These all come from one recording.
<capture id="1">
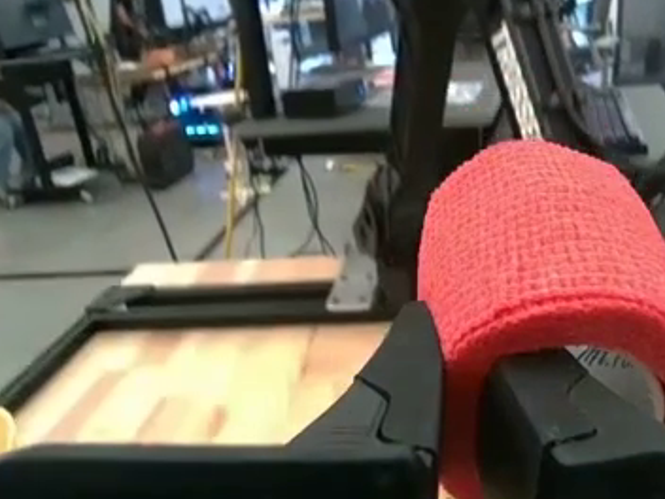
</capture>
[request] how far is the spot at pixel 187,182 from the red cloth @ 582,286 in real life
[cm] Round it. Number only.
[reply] 454
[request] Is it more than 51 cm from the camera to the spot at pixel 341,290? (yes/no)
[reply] Yes
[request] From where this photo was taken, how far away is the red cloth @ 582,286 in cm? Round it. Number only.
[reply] 8
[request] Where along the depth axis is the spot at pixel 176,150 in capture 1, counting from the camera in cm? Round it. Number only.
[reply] 429
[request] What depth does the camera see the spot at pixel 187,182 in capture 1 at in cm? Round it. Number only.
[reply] 447
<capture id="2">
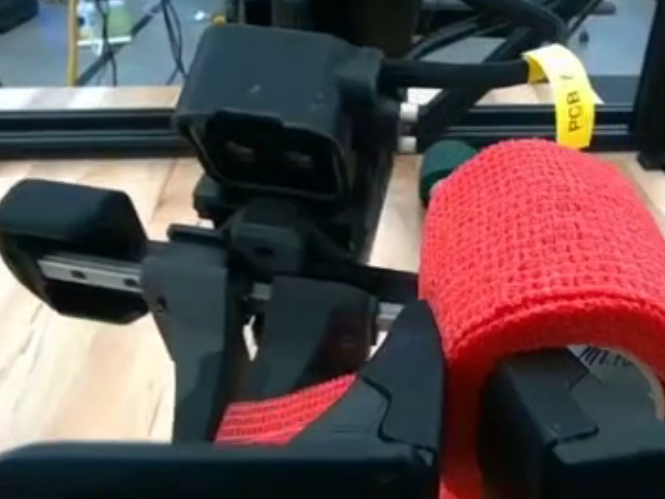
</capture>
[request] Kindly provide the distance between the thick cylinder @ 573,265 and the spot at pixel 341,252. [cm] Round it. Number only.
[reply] 13
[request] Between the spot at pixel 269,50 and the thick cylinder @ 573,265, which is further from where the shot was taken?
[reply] spot at pixel 269,50
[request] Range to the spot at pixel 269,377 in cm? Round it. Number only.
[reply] 19
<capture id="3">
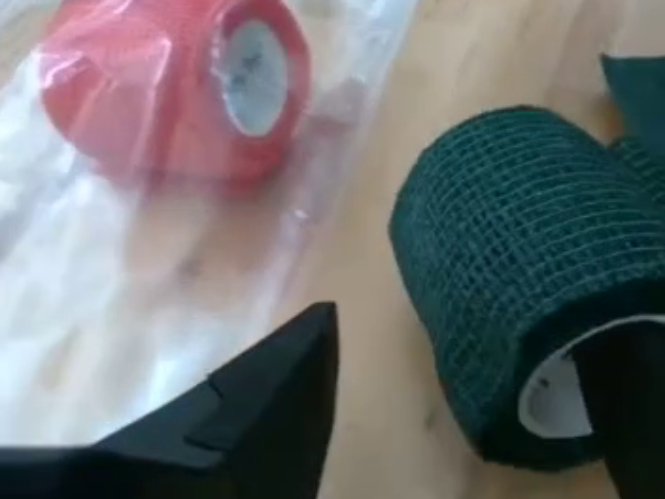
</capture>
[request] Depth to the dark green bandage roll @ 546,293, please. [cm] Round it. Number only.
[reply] 9
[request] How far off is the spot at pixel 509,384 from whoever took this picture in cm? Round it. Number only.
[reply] 10
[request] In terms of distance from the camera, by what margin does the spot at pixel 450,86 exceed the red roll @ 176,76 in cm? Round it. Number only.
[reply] 5
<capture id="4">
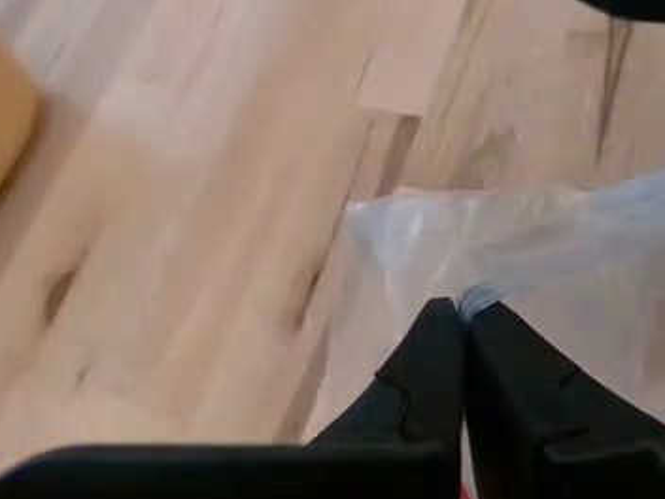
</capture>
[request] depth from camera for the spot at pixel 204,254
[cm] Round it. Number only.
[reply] 27
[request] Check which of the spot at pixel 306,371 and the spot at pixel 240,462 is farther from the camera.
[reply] spot at pixel 306,371
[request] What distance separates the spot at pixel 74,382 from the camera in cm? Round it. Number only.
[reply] 27
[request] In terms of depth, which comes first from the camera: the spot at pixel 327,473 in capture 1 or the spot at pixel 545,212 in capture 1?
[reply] spot at pixel 327,473 in capture 1
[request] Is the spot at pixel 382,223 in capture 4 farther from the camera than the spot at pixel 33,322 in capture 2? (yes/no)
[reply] No
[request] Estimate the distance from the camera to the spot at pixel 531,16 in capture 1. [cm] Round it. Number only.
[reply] 40
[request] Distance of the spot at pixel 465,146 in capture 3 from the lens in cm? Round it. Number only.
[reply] 12
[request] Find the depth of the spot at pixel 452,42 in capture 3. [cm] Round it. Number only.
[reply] 22
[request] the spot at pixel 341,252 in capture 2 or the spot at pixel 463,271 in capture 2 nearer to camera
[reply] spot at pixel 463,271 in capture 2
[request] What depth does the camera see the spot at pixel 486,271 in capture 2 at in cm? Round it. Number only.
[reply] 9
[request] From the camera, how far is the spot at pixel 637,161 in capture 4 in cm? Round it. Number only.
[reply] 21
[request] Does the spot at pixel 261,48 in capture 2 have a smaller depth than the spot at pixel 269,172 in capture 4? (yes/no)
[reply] Yes
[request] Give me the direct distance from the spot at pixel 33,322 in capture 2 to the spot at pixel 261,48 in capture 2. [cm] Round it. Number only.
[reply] 32
